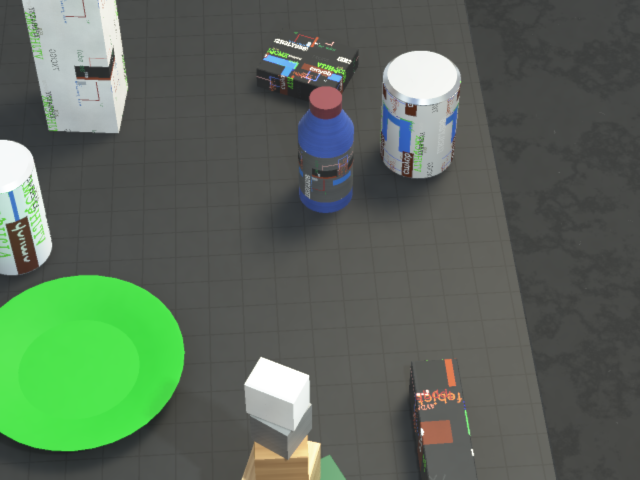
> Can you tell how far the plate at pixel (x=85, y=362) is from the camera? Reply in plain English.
Approximately 131 centimetres.
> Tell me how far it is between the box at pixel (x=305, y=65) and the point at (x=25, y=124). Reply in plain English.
About 29 centimetres, straight-line.
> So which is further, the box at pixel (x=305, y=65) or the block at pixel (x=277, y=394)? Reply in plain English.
The box.
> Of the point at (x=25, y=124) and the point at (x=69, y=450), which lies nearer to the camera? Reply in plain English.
Going with the point at (x=69, y=450).
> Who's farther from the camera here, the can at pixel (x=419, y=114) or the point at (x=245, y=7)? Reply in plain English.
The point at (x=245, y=7).
